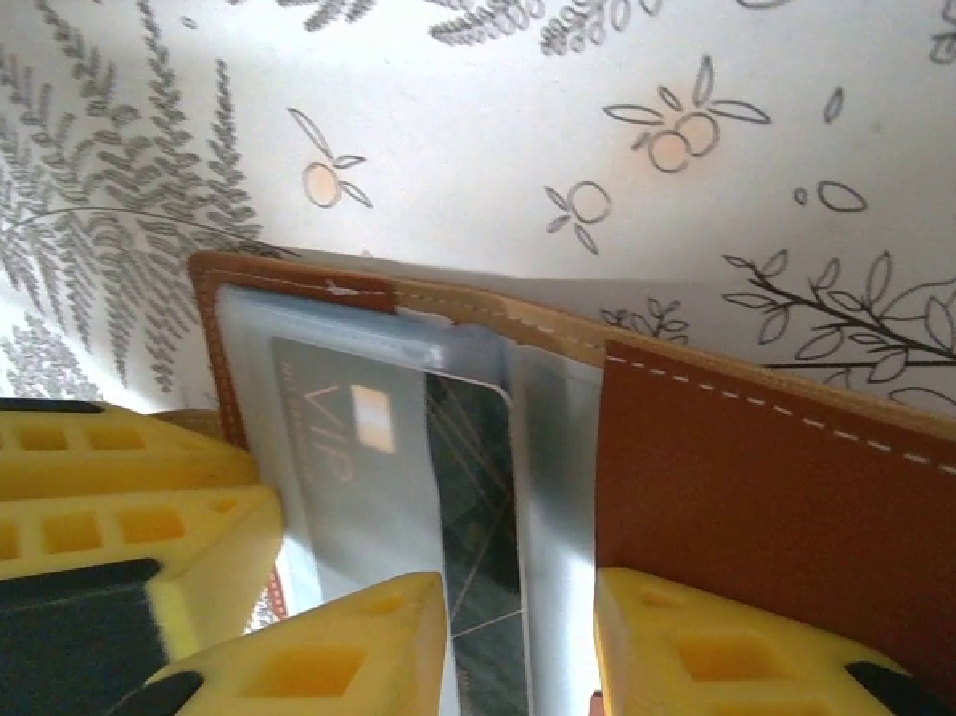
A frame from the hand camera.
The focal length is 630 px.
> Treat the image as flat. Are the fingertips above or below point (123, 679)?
In the image, the fingertips are above point (123, 679).
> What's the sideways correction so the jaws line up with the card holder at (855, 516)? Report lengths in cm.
About 3.8cm to the right.
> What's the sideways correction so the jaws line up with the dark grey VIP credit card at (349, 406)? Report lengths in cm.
About 2.9cm to the left.
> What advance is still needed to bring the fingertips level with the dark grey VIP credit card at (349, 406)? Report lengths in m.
0.025m or so.
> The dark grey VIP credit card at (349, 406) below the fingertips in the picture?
No.
